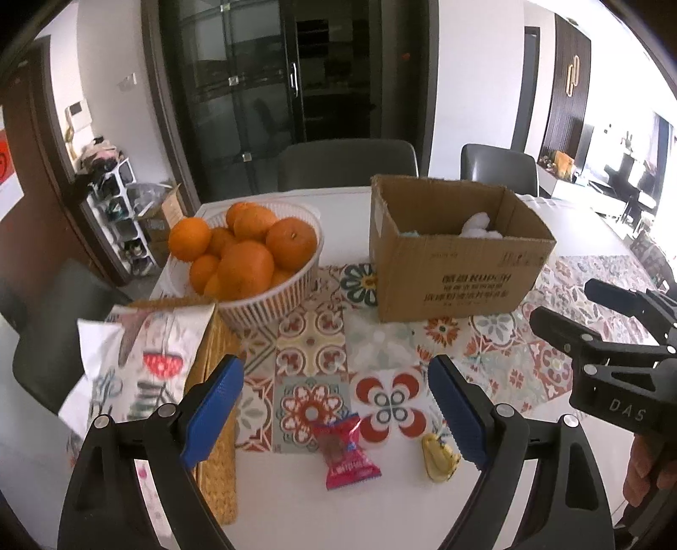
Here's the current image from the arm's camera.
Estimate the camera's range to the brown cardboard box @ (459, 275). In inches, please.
around 11.1 inches

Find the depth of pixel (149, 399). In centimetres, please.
around 15.1 centimetres

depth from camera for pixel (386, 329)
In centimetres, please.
around 35.0 centimetres

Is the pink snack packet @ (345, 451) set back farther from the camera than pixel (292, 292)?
no

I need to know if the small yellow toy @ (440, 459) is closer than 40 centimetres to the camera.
yes

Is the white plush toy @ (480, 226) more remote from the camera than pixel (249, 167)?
no

